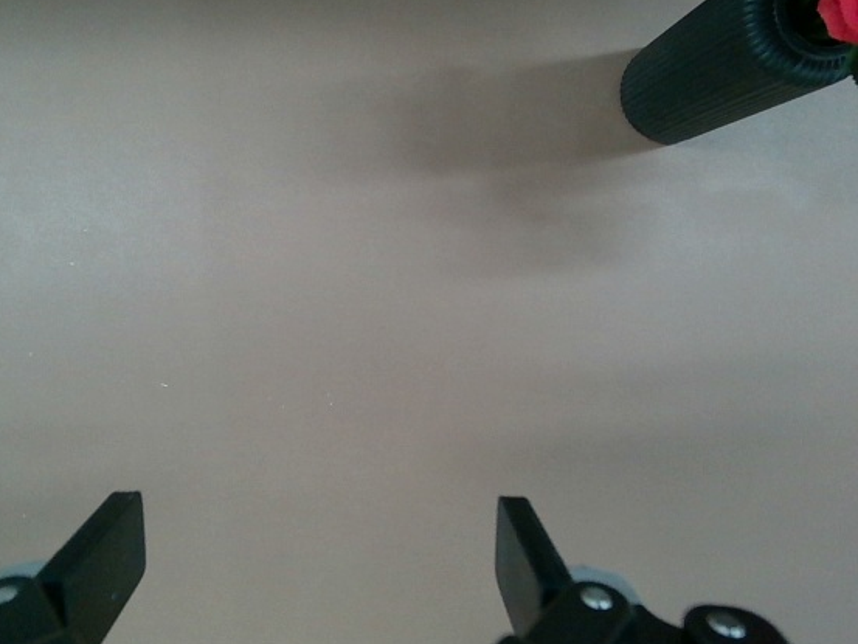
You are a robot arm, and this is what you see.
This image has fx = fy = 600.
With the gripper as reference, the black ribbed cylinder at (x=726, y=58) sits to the right.
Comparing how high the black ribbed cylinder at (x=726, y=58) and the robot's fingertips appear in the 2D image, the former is higher.
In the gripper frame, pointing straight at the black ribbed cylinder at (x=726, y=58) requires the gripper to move up.
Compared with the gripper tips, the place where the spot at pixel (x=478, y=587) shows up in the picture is lower.
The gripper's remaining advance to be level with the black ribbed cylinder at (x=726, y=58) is 0.27 m.
